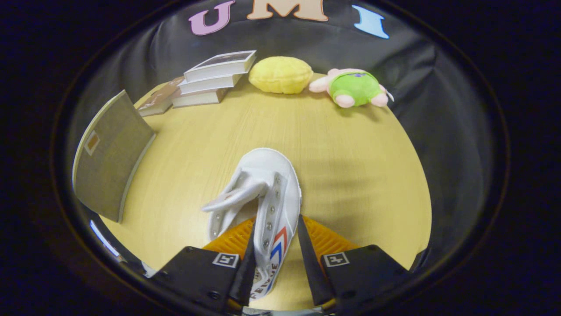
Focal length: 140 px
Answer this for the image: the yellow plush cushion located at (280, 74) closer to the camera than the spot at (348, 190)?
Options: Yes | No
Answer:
No
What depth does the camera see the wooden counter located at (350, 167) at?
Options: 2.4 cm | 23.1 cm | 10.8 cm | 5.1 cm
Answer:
23.1 cm
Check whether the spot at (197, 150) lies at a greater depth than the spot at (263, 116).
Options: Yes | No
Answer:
No
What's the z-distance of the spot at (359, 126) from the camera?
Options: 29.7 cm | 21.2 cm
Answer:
29.7 cm
